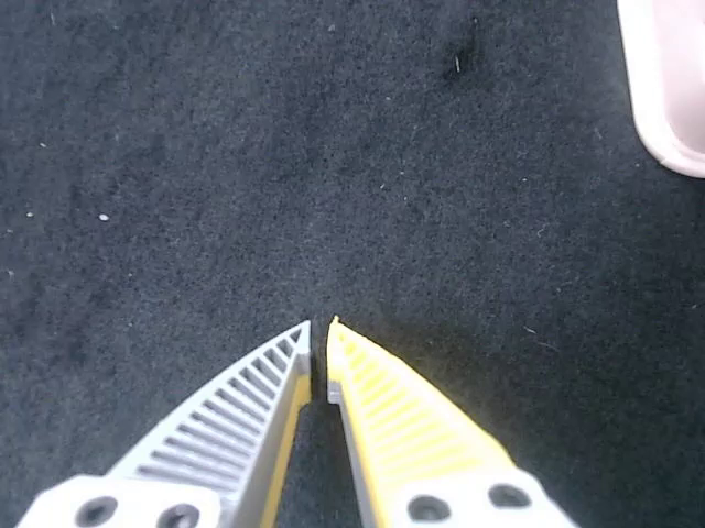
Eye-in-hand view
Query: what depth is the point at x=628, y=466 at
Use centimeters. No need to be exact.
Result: ~13 cm.
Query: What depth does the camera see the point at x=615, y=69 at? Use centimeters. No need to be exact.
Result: ~15 cm.
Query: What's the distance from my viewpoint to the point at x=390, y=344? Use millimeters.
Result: ~140 mm.
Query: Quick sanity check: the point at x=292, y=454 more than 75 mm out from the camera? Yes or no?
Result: Yes.
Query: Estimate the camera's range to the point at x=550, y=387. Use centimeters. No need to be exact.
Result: ~14 cm.
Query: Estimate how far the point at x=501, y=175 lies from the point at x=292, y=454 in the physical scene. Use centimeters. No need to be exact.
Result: ~10 cm.
